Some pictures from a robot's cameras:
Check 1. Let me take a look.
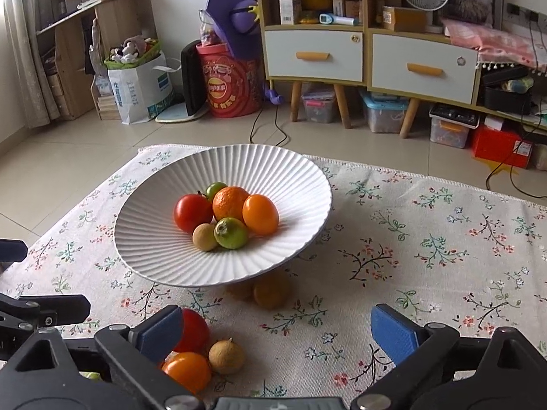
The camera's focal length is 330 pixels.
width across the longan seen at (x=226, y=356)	2.5 cm
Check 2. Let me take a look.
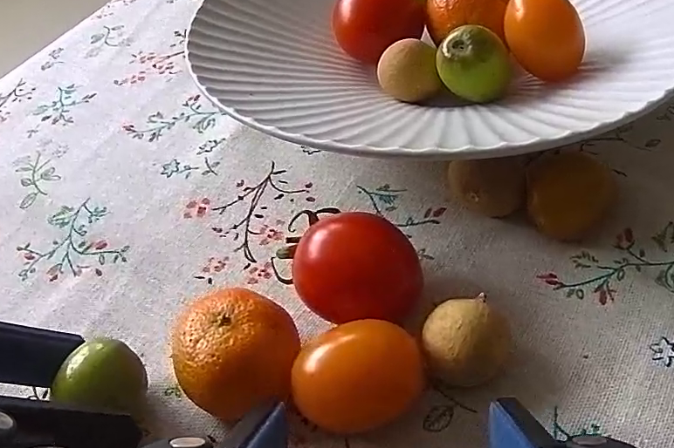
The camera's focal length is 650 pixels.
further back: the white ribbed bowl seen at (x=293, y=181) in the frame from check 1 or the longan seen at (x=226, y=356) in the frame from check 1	the white ribbed bowl
